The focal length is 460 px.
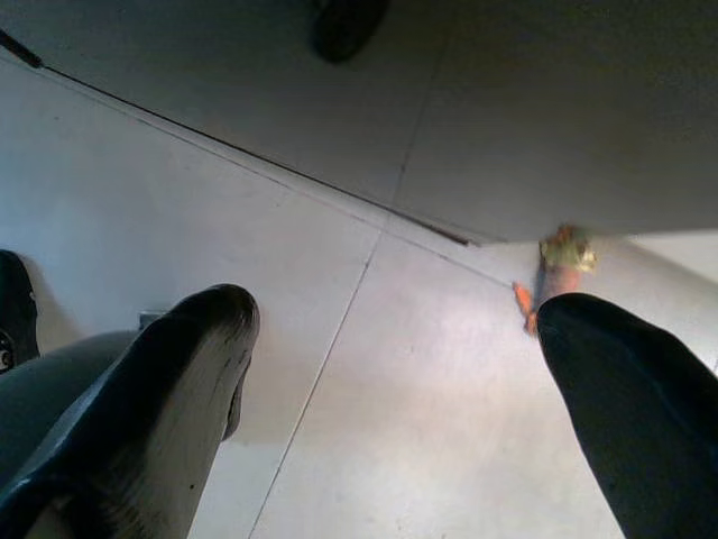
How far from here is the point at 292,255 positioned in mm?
629

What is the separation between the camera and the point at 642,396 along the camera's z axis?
6.9 cm

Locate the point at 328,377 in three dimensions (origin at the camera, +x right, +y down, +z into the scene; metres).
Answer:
(-0.044, 0.159, 0.635)

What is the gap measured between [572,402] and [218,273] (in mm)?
588

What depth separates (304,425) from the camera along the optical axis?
639mm

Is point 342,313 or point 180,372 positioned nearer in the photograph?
point 180,372

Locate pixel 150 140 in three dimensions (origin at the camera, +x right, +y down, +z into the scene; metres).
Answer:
(-0.279, -0.165, 0.607)

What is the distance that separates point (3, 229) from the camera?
610 millimetres

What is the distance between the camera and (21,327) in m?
0.586

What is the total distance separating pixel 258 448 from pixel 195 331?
2.077 feet

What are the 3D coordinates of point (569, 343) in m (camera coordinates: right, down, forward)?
(0.042, 0.016, 0.090)

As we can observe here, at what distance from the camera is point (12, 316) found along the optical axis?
575 millimetres

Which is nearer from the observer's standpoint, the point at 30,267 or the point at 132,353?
the point at 132,353

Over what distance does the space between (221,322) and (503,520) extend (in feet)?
2.370

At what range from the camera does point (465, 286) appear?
2.065 ft

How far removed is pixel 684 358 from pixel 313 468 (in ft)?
2.113

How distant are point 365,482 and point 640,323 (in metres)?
0.642

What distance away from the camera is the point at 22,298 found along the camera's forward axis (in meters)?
0.595

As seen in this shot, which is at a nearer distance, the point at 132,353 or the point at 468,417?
the point at 132,353

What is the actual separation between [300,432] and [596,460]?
605mm

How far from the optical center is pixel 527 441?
0.647 meters
